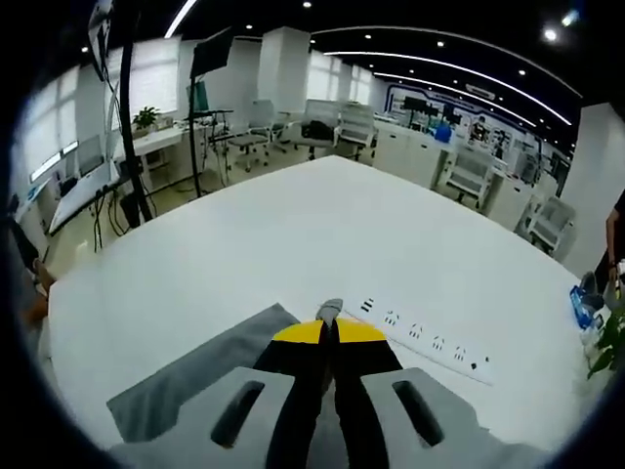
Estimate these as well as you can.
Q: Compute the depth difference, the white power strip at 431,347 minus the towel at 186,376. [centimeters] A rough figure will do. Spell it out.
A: Seven centimetres
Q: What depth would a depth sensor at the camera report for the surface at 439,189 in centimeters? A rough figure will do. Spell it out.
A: Two hundred fifty-eight centimetres
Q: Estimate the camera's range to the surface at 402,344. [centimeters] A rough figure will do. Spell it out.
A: Twenty-four centimetres
